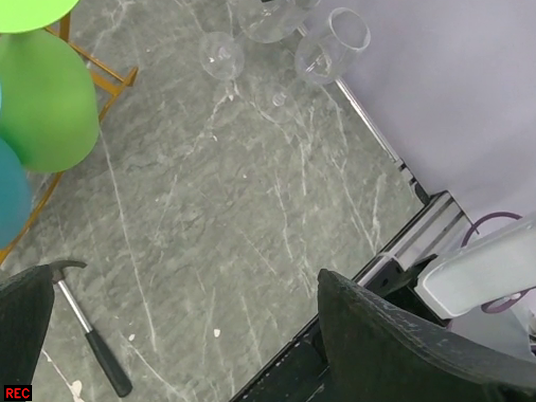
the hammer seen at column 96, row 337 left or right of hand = left
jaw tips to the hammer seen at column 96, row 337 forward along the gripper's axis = 14 cm
